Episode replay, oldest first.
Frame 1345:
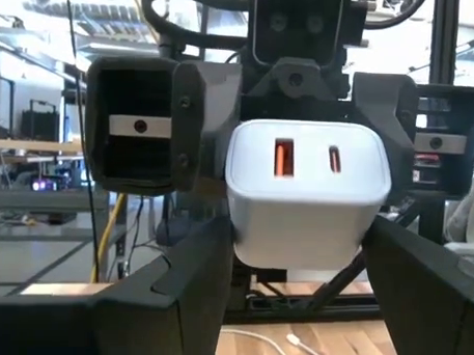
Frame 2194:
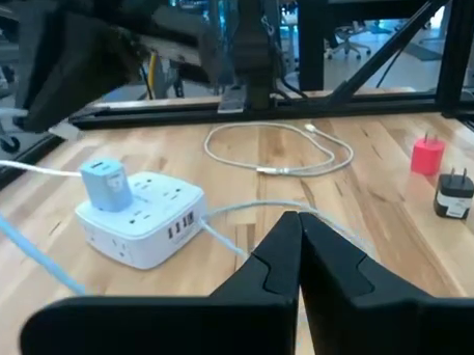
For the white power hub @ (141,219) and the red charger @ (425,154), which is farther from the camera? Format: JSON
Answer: {"answer": "red charger"}
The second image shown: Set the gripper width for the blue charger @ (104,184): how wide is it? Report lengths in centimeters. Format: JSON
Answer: {"answer_cm": 4}
